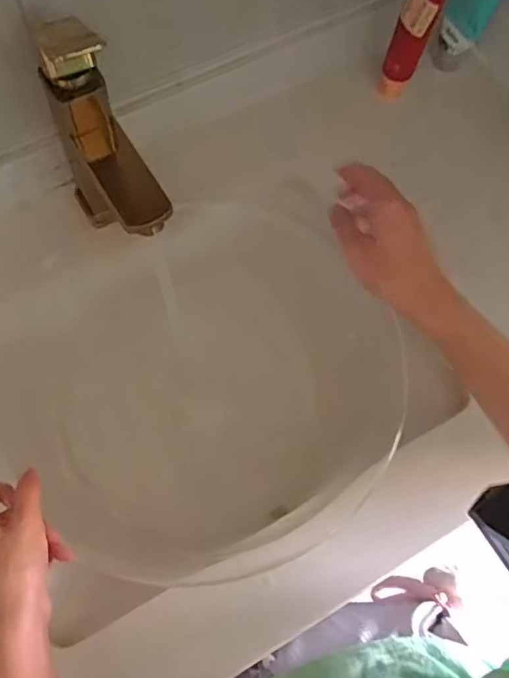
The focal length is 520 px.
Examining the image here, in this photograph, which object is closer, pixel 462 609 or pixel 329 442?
pixel 329 442

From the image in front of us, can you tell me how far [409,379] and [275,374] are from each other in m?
0.136

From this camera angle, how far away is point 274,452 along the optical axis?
478 millimetres

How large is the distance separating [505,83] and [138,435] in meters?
0.559

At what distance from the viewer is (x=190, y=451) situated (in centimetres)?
48.9

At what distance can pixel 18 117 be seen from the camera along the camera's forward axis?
17.95 inches

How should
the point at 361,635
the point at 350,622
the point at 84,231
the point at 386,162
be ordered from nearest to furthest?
1. the point at 361,635
2. the point at 350,622
3. the point at 84,231
4. the point at 386,162

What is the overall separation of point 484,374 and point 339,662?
236 millimetres

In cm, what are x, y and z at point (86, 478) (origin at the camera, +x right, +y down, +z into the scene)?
(-15.7, 13.1, 46.7)

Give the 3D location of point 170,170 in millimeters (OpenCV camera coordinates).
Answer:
(-94, -183, 590)

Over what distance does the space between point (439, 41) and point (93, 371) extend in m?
0.538

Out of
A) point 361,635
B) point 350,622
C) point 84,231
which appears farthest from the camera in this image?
point 84,231

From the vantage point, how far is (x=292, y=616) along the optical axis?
431mm

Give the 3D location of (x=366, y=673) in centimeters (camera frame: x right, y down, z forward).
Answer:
(8.3, 24.8, 36.9)

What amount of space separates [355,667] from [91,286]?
42.7 centimetres

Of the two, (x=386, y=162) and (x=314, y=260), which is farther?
(x=386, y=162)

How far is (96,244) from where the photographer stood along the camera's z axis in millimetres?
554

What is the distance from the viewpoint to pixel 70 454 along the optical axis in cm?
47.6

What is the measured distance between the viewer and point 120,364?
1.721ft

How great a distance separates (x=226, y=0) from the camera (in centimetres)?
52.7

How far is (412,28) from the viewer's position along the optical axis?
0.557 m

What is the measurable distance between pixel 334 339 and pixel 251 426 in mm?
116
